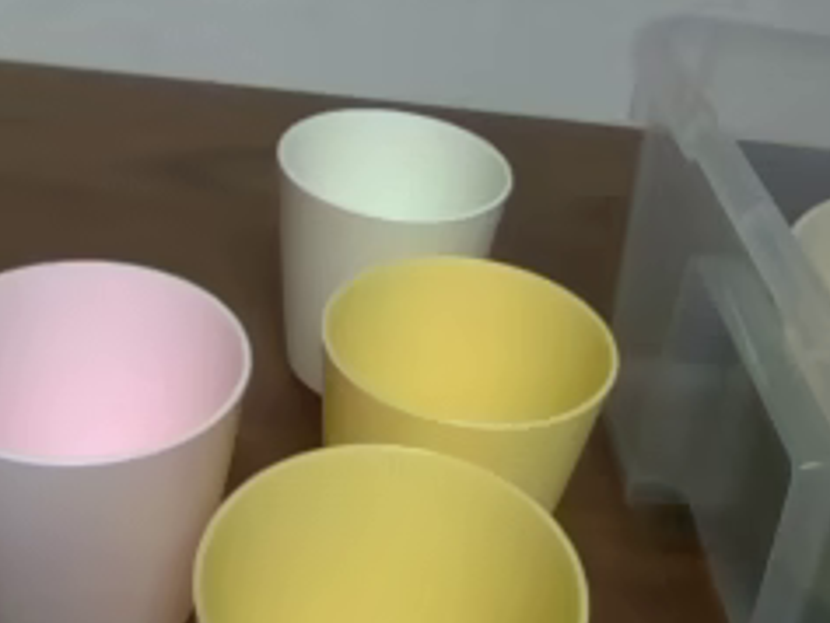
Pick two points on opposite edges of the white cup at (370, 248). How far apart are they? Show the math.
True span ≈ 6.4 cm
Edge pixels: (285, 251), (488, 244)
Span in pixels = √((488 − 285)² + (251 − 244)²) = 203 px
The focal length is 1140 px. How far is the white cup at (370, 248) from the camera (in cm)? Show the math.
Depth = focal length × true span / span in pixels = 1140 × 6.4 / 203 = 35.9 cm
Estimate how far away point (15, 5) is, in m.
0.560
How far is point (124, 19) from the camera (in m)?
0.569
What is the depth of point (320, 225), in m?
0.338
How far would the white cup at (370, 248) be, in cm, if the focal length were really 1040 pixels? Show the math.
Depth = focal length × true span / span in pixels = 1040 × 6.4 / 203 = 32.8 cm
